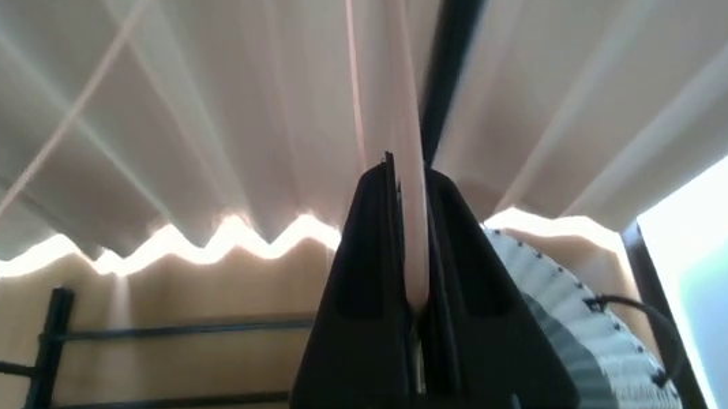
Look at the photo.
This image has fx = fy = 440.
**Give me the depth of the surface at (175, 122). Round it.**
72 centimeters

**Give me the direct distance from the surface at (152, 256) to the surface at (715, 19). Round it.**
116 centimeters

**Is it the surface at (672, 186) or the surface at (715, 19) that's farther from the camera?**
the surface at (672, 186)

**dist the surface at (186, 293) to the surface at (175, 122)? Round it.**
46 centimeters

